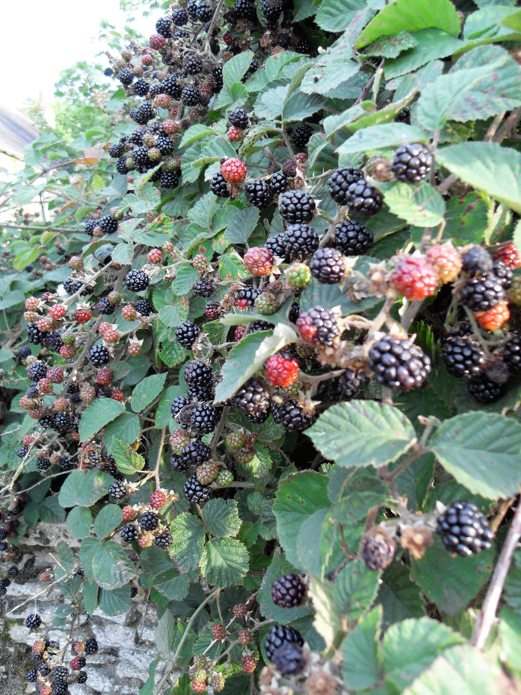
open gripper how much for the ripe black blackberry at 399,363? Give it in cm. roughly 1.7 centimetres
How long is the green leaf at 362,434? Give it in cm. Around 3.8 centimetres long.
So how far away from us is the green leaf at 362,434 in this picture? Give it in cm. 17.4 centimetres.
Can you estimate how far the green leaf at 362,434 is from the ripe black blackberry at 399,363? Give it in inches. Just about 1.1 inches.
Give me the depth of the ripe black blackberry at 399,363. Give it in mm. I'd estimate 170 millimetres.
